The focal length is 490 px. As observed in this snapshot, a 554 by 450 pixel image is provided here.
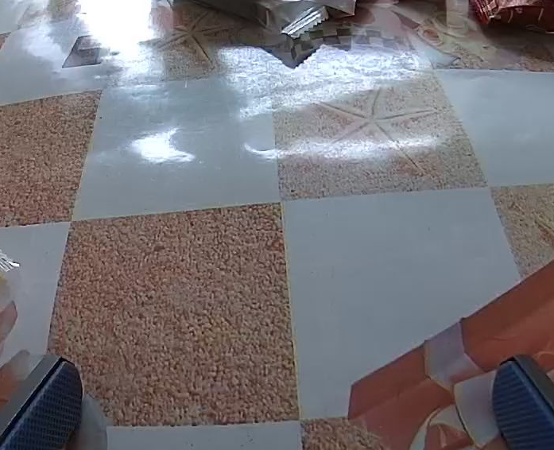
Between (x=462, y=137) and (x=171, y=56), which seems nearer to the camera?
(x=462, y=137)

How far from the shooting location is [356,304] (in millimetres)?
124

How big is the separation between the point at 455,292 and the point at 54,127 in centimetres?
14.8

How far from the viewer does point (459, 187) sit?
0.474 ft

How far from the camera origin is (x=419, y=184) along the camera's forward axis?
0.146 m

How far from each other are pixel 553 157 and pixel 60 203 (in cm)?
16.8

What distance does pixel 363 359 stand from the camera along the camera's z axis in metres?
0.115

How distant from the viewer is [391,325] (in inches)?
4.72

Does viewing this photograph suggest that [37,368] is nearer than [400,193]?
Yes

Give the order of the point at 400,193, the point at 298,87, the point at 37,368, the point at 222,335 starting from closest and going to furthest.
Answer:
the point at 37,368 < the point at 222,335 < the point at 400,193 < the point at 298,87

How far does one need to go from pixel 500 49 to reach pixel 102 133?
0.550ft

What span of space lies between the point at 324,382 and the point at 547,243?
7.9 cm

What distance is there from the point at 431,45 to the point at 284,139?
8.4 cm

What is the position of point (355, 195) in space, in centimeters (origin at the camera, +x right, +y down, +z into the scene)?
(2.3, -0.9, 14.4)

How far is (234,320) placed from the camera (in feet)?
0.401

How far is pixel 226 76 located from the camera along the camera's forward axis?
0.586ft

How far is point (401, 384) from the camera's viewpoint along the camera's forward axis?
4.35 inches

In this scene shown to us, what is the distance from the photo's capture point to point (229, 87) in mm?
175

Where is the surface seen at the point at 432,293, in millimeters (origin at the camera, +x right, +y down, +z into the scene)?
(41, 18, 124)

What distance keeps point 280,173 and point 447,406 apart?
0.083m

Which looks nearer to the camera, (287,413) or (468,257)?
(287,413)

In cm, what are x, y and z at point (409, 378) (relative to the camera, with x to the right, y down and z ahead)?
(3.2, 3.7, 11.1)

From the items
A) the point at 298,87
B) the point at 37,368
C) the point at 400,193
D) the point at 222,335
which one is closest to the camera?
the point at 37,368
